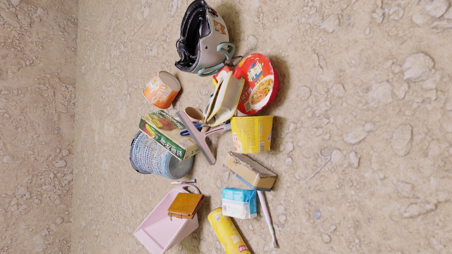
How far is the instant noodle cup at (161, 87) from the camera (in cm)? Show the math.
Opposite edges: (171, 74), (152, 104)
Real span across the line of sight ≈ 16.0 cm
Span in the image = √((171 - 152)² + (104 - 74)²) = 36 px
Focal length ≈ 320 px
Distance from the camera = focal length · real span / span in the image = 320 · 16.0 / 36 = 142.2 cm
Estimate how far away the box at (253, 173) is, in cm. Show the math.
Opposite edges: (226, 156), (272, 187)
Real span across the line of sight ≈ 17.1 cm
Span in the image = √((272 - 226)² + (187 - 156)²) = 55 px
Distance from the camera = focal length · real span / span in the image = 320 · 17.1 / 55 = 99.5 cm
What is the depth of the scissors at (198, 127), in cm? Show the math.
Opposite edges: (180, 135), (207, 125)
Real span across the line of sight ≈ 10.6 cm
Span in the image = √((207 - 180)² + (135 - 125)²) = 29 px
Distance from the camera = focal length · real span / span in the image = 320 · 10.6 / 29 = 117.0 cm
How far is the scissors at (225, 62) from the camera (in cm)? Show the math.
Opposite edges: (201, 76), (234, 44)
Real span across the line of sight ≈ 15.7 cm
Span in the image = √((234 - 201)² + (76 - 44)²) = 46 px
Distance from the camera = focal length · real span / span in the image = 320 · 15.7 / 46 = 109.2 cm
